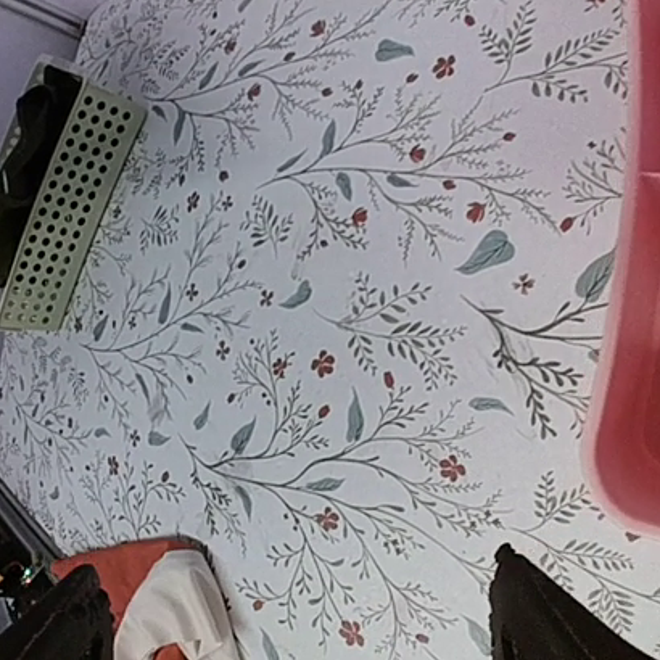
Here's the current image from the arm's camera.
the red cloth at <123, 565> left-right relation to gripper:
left
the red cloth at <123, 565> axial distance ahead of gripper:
0.237m
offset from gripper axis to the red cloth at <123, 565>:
0.151m left, 0.302m down
